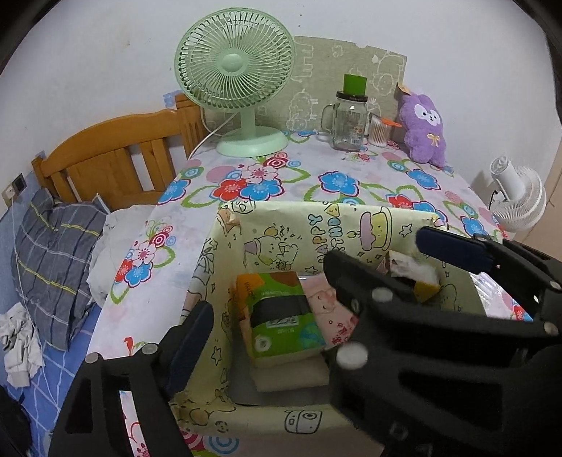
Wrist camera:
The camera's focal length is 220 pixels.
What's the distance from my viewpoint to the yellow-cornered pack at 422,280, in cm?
14.0 centimetres
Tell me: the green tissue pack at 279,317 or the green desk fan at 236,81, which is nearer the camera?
The green tissue pack
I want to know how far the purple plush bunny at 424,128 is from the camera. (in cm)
45.2 centimetres
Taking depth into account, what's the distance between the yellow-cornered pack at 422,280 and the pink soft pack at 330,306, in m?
0.078 metres
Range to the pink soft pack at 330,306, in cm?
17.5 centimetres
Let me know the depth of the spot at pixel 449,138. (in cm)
56.3 centimetres
